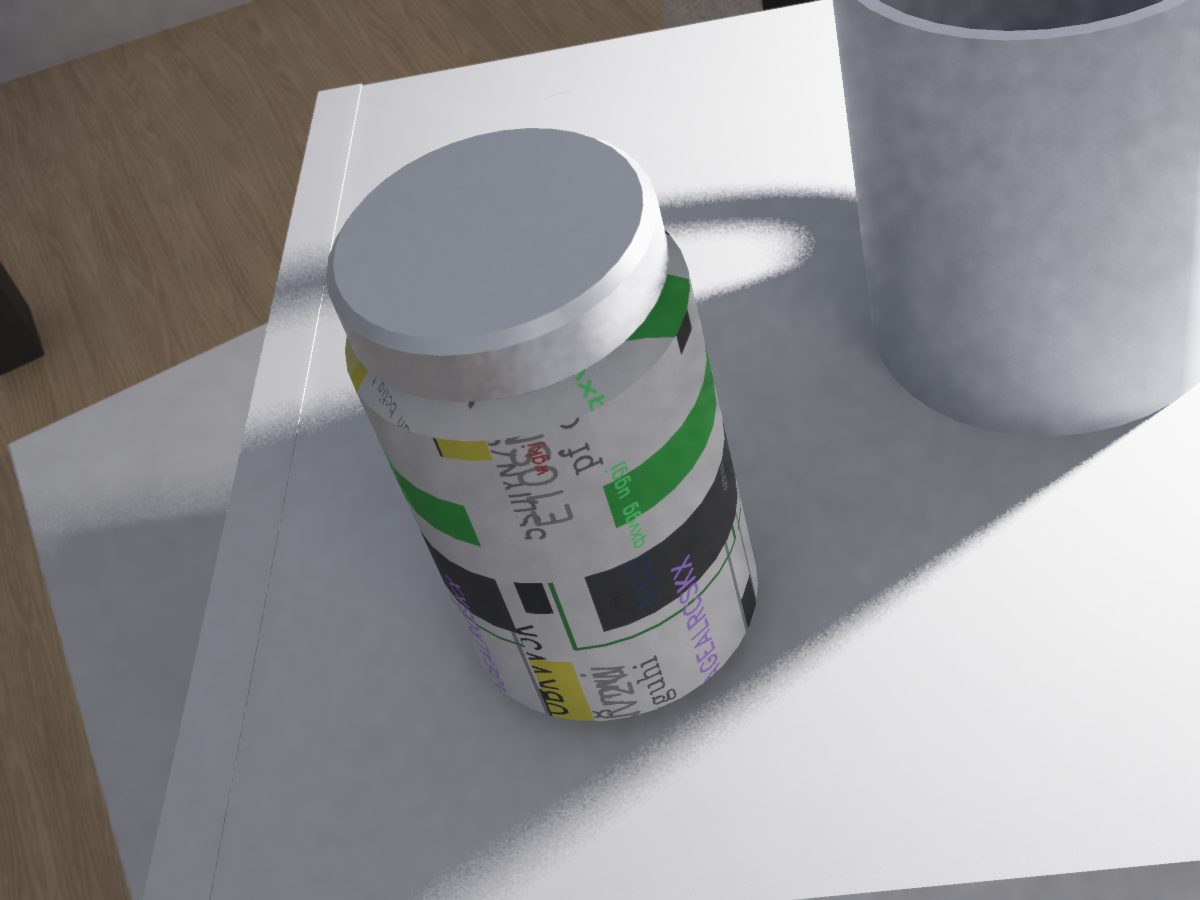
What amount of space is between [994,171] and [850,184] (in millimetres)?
130

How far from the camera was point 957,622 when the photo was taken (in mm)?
338

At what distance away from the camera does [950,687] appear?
0.327m

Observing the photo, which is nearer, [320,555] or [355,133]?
[320,555]

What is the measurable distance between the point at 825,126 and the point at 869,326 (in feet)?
0.286

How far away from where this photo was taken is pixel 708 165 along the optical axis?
0.463 metres

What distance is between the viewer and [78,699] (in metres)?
0.994

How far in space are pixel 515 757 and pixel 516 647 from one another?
0.032 meters

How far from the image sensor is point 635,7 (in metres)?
2.747

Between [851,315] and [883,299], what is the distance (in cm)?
3.6

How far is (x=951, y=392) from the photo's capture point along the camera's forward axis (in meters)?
0.370

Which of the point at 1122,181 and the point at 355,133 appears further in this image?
the point at 355,133

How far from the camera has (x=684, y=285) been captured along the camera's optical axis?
0.286 m

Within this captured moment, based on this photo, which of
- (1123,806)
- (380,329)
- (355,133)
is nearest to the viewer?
(380,329)

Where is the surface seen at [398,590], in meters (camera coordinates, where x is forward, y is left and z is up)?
(0.378, 0.048, -0.033)

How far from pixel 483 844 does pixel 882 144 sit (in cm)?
16.7

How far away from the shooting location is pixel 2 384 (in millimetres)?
2408

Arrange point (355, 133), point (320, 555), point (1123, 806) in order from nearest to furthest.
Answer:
point (1123, 806)
point (320, 555)
point (355, 133)

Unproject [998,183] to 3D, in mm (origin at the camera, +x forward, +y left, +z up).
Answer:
(317, -80, 53)

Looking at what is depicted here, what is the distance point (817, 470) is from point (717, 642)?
63mm

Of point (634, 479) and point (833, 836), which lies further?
point (833, 836)

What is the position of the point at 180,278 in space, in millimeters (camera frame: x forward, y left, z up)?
(2495, 659, 269)

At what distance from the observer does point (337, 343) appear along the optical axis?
1.458ft
